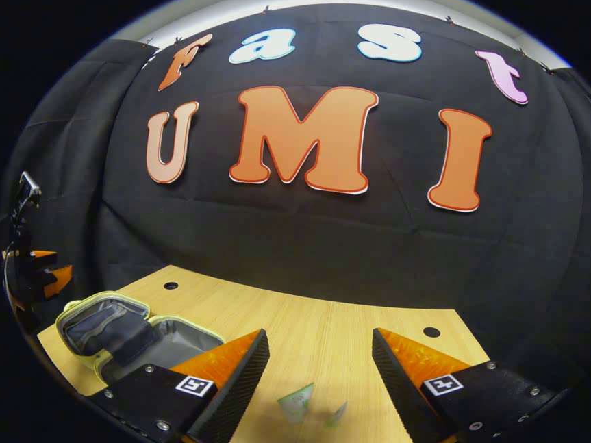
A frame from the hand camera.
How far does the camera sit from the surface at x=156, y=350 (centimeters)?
32.8 centimeters

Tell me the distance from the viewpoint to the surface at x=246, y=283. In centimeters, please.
68.8 centimeters

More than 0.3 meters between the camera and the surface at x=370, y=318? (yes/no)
Yes

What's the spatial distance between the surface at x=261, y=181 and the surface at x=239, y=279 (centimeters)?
37.0 centimeters

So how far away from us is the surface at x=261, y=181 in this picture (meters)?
0.560 meters

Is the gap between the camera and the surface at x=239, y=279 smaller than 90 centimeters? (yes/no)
Yes

